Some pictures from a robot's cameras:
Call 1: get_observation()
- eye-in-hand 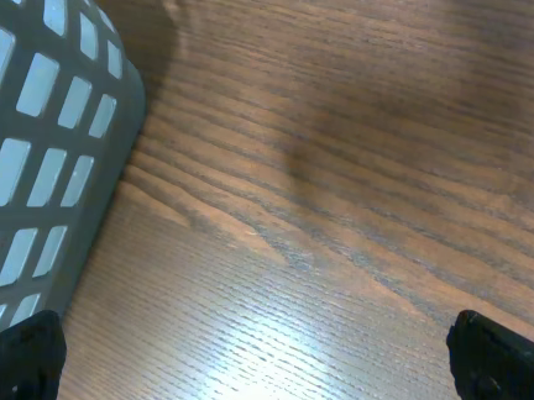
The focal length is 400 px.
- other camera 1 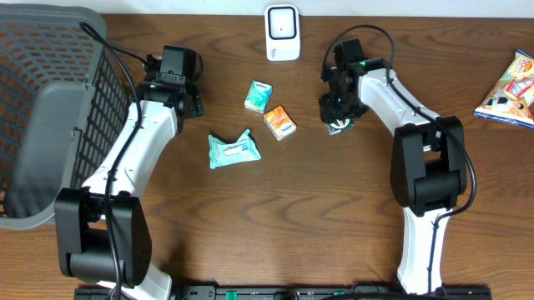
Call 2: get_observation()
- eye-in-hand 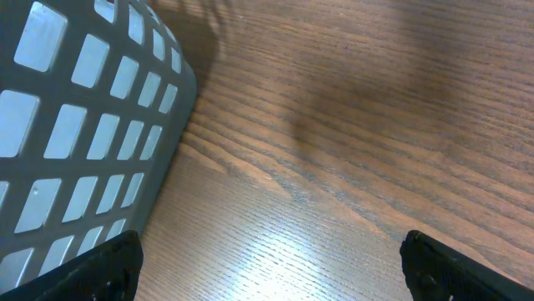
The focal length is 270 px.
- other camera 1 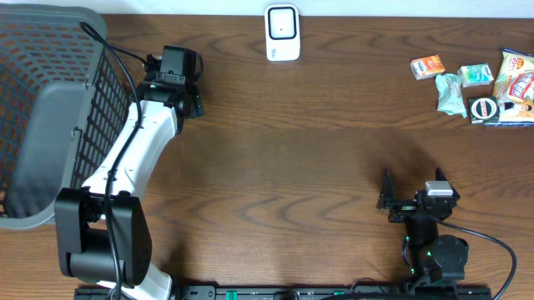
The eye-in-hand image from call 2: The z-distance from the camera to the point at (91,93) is 12.3 centimeters.
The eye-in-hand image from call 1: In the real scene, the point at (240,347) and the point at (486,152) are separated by 15.9 centimeters, point to point.
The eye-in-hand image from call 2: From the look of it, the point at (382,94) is 20.4 centimeters from the camera.
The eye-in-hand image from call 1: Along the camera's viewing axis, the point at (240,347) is 21.3 centimeters out.
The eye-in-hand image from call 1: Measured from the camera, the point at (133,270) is 22.8 centimeters away.
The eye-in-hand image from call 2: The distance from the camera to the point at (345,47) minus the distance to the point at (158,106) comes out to 3.7 centimeters.
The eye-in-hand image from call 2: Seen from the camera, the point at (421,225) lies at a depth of 19.1 centimeters.
